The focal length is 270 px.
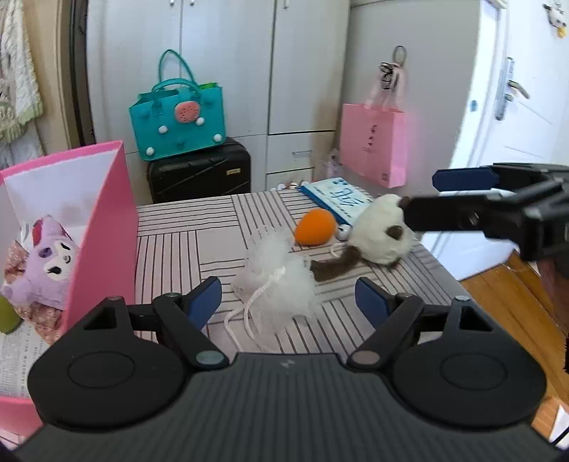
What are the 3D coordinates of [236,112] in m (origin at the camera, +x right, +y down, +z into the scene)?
(-0.197, -0.419, 0.970)

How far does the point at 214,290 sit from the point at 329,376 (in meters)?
0.094

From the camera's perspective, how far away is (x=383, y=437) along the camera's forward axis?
0.109 ft

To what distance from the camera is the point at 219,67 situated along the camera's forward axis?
0.836 meters

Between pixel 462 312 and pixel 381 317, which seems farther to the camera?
pixel 381 317

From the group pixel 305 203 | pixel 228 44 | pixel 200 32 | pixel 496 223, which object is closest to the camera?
pixel 496 223

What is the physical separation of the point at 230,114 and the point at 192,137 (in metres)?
0.250

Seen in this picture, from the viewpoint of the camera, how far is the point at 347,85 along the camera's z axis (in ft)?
3.478

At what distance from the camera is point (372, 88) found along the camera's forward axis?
33.01 inches

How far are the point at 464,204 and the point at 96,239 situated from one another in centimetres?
20.9

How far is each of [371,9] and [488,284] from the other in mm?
1463

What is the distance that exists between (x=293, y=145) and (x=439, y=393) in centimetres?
118.5

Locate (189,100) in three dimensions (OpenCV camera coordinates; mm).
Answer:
(-292, -359, 705)

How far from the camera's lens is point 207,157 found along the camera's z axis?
811 mm

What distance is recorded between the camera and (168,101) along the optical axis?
674 mm

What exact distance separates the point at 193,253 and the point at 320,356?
245 mm

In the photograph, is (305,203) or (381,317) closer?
(381,317)

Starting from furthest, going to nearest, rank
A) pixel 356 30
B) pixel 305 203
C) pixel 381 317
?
1. pixel 356 30
2. pixel 305 203
3. pixel 381 317

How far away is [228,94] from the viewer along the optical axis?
2.990ft

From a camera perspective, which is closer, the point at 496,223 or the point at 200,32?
the point at 496,223

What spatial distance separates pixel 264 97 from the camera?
98.0cm

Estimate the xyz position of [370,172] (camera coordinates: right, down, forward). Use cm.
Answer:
(29.9, -16.8, 91.1)

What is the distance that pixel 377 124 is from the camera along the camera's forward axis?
0.840 meters
